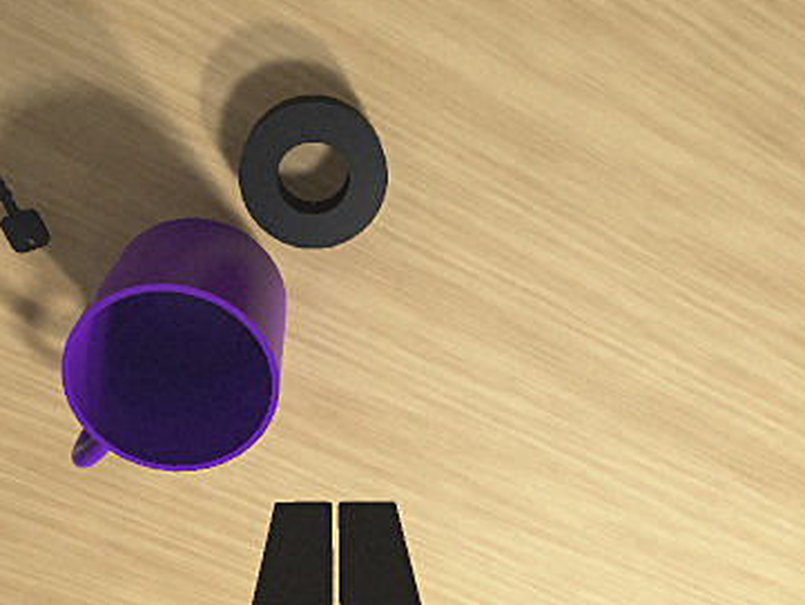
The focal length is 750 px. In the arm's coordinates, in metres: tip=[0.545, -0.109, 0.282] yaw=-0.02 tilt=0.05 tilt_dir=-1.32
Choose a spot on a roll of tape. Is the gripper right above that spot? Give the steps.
Roll of tape: pixel (299, 213)
Going straight down, the gripper lands at: (324, 158)
Error right in the image: about -0.011 m
Error up in the image: about -0.019 m
Image right, in the arm's axes = (cos(yaw), sin(yaw)) = (cos(-0.02), sin(-0.02)) = (1.000, -0.020)
Image up, in the arm's axes = (-sin(yaw), cos(yaw)) = (0.020, 1.000)
Move = error right * image right + error up * image up = -0.011 * (1.000, -0.020) + (-0.019) * (0.020, 1.000) = (-0.011, -0.019) m
Goal = tip + move = (0.545, -0.109) + (-0.011, -0.019) = (0.534, -0.128) m
Length of the move = sqrt((-0.011)^2 + (-0.019)^2) = 0.022 m
Lined up (within 0.02 m)? 0.022 >= 0.02, so no
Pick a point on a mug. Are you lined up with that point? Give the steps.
Mug: pixel (179, 349)
Going straight down, the gripper lands at: (324, 158)
Error right in the image: about -0.075 m
Error up in the image: about -0.096 m
Image right, in the arm's axes = (cos(yaw), sin(yaw)) = (cos(-0.02), sin(-0.02)) = (1.000, -0.020)
Image up, in the arm's axes = (-sin(yaw), cos(yaw)) = (0.020, 1.000)
Move = error right * image right + error up * image up = -0.075 * (1.000, -0.020) + (-0.096) * (0.020, 1.000) = (-0.077, -0.095) m
Goal = tip + move = (0.545, -0.109) + (-0.077, -0.095) = (0.468, -0.204) m
Length of the move = sqrt((-0.077)^2 + (-0.095)^2) = 0.122 m
Lined up (within 0.02 m)? 0.122 >= 0.02, so no
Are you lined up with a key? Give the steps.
Key: pixel (21, 222)
Going straight down, the gripper lands at: (324, 158)
Error right in the image: about -0.142 m
Error up in the image: about -0.027 m
Image right, in the arm's axes = (cos(yaw), sin(yaw)) = (cos(-0.02), sin(-0.02)) = (1.000, -0.020)
Image up, in the arm's axes = (-sin(yaw), cos(yaw)) = (0.020, 1.000)
Move = error right * image right + error up * image up = -0.142 * (1.000, -0.020) + (-0.027) * (0.020, 1.000) = (-0.143, -0.024) m
Goal = tip + move = (0.545, -0.109) + (-0.143, -0.024) = (0.402, -0.133) m
Length of the move = sqrt((-0.143)^2 + (-0.024)^2) = 0.145 m
Lined up (within 0.02 m)? 0.145 >= 0.02, so no
